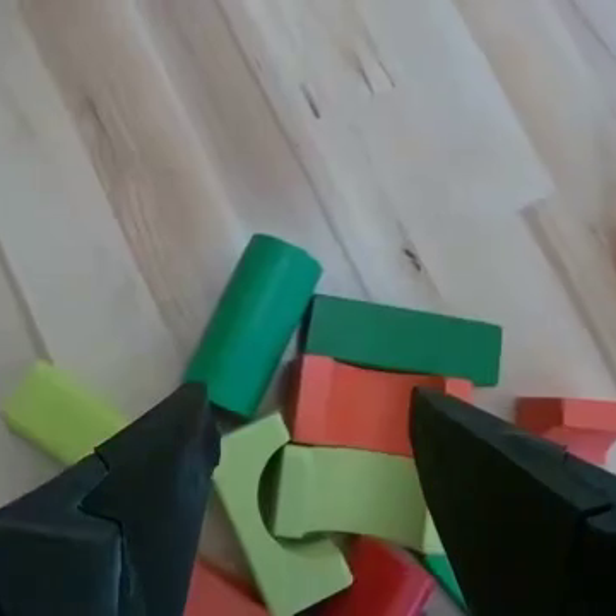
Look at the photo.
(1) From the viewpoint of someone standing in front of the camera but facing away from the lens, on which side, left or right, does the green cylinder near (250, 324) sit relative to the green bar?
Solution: left
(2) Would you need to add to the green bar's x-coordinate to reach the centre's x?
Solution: no
